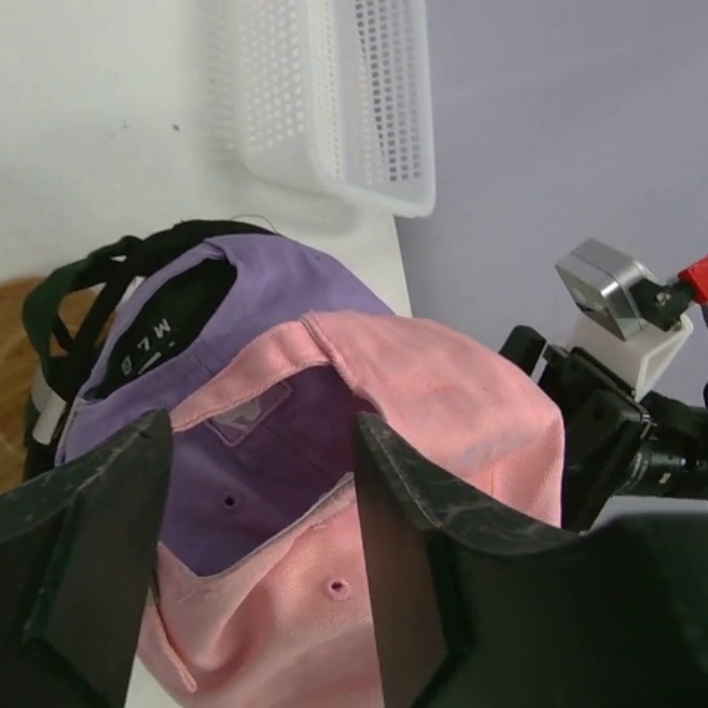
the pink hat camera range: 18.3 centimeters.
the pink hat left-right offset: Right: 0.2 centimeters.
